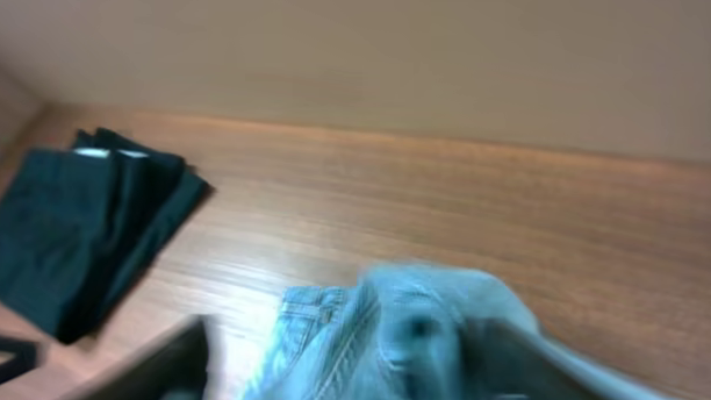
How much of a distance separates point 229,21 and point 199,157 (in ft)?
0.71

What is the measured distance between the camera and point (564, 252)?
13.62 inches

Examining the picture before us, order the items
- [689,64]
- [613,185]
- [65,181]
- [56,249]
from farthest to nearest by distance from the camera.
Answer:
[65,181] > [56,249] > [613,185] > [689,64]

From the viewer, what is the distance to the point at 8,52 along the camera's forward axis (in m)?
0.62

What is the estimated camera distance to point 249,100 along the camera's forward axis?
513 millimetres

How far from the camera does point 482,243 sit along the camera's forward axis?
1.214 ft

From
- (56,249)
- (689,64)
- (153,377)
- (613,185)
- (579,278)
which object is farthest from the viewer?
(56,249)

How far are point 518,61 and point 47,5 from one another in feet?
1.88

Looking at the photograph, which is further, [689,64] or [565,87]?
[565,87]

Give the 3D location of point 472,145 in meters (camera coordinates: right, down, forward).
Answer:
(0.134, -0.062, 0.432)

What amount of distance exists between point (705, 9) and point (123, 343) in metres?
0.59

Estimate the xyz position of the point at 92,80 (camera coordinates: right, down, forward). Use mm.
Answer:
(-434, -197, 611)

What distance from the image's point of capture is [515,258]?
0.35 m

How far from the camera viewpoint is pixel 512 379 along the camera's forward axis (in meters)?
0.07

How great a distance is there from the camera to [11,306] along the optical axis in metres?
0.45

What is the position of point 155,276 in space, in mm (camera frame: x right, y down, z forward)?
(-243, 92, 454)

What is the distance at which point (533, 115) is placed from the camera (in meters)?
0.37

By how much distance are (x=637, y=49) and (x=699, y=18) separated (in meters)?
0.04

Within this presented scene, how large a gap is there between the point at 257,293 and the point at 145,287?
0.15m

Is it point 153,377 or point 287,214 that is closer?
point 153,377

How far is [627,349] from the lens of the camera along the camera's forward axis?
0.973 feet

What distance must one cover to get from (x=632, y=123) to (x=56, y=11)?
676mm

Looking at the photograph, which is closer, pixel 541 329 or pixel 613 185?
pixel 541 329
